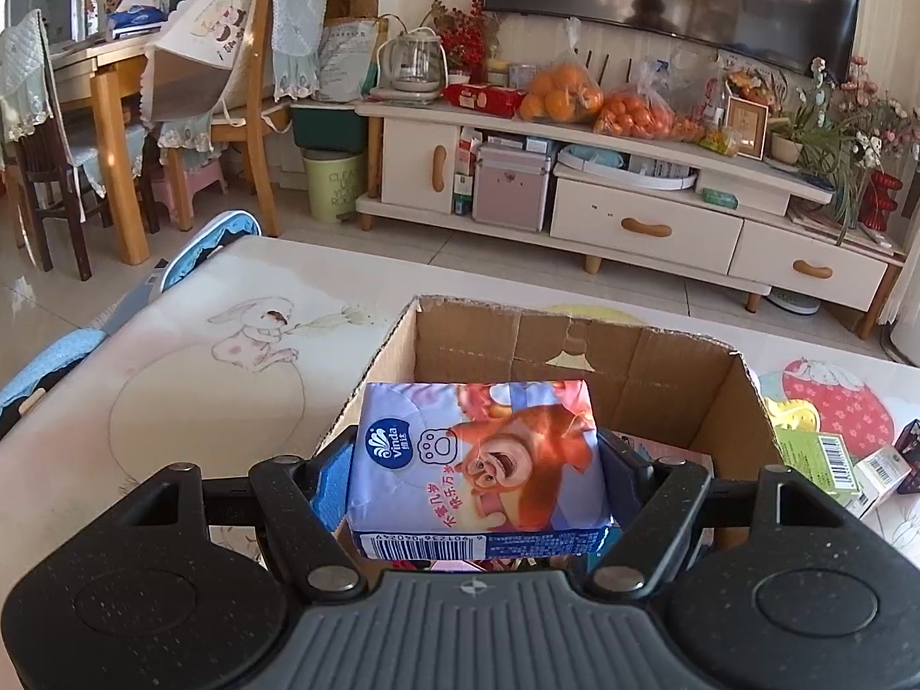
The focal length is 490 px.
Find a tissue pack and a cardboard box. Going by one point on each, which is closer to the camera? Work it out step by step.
Tissue pack: pixel (460, 472), depth ~ 12.4 cm
Cardboard box: pixel (664, 387), depth ~ 31.1 cm
Compare the depths: 12.4 < 31.1
Closer to the camera: tissue pack
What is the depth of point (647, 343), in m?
0.297
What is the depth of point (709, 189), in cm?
145.2
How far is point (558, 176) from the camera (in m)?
1.473
